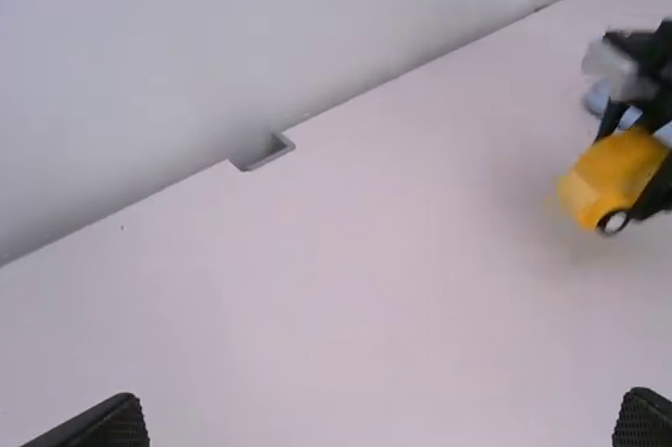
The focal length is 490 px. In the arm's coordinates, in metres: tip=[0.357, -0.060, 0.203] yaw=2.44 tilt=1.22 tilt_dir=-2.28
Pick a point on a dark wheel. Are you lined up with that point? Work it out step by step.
Dark wheel: at (613, 222)
Spot straight below the gripper: below the image
Offset right in the image ≈ 0.189 m
Offset up in the image ≈ 0.241 m
Image right, in the arm's axes = (cos(yaw), sin(yaw)) = (cos(2.44), sin(2.44)) = (-0.764, 0.645)
Image up, in the arm's axes = (-sin(yaw), cos(yaw)) = (-0.645, -0.764)
Move = offset right × image right + offset up × image up = 0.189 × (-0.764, 0.645) + 0.241 × (-0.645, -0.764) = (-0.300, -0.062) m
Goal = tip + move = (0.357, -0.060) + (-0.300, -0.062) = (0.057, -0.122) m
Distance to move = √((-0.300)² + (-0.062)²) = 0.306 m
Lined up (within 0.02 m)? 0.306 ≥ 0.02, so no
